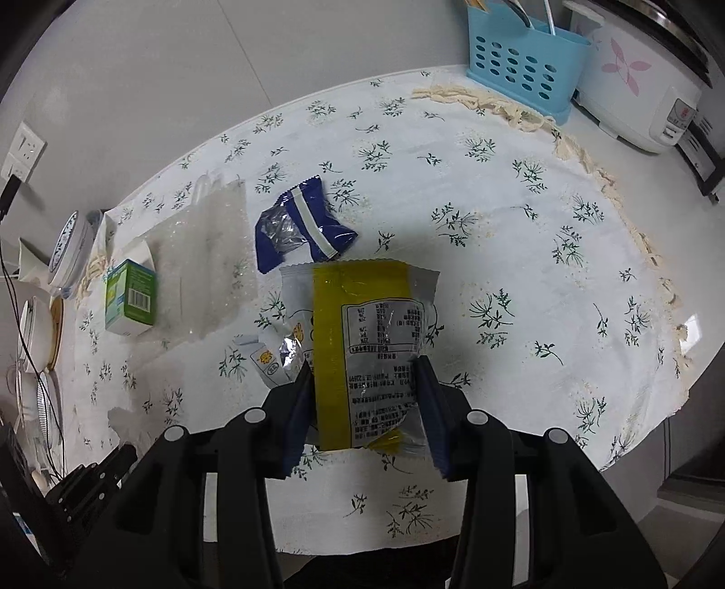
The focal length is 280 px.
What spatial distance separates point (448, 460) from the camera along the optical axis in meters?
0.06

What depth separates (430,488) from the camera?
0.17m

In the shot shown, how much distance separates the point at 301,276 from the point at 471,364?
141 millimetres

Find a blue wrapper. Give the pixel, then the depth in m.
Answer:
(302,224), 0.234 m

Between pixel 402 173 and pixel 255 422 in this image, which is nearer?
pixel 255 422

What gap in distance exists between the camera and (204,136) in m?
0.34

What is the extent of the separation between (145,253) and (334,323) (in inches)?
12.59

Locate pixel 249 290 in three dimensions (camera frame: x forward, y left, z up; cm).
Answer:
(24.6, 11.3, 0.5)

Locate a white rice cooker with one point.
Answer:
[644, 86]

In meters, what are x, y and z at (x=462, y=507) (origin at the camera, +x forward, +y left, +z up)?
(0.158, -0.071, -0.161)

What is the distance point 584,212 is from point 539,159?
0.08 m

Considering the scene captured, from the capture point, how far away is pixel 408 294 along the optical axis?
125mm

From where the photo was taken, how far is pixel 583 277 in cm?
19.6

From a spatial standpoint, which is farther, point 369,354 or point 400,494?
point 400,494

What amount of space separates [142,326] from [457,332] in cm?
32.6

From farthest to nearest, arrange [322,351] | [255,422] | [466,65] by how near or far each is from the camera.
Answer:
[466,65], [322,351], [255,422]

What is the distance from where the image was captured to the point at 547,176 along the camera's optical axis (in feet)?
0.76

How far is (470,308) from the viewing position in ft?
0.68

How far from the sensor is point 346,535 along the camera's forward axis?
0.16 meters

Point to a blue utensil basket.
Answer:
(526, 59)
